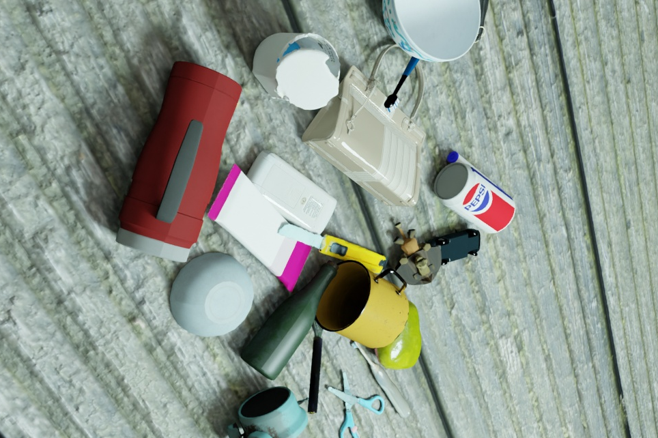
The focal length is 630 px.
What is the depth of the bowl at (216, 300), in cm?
75.7
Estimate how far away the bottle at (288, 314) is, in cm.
82.4
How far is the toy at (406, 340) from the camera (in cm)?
95.3
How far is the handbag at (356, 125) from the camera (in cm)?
85.2
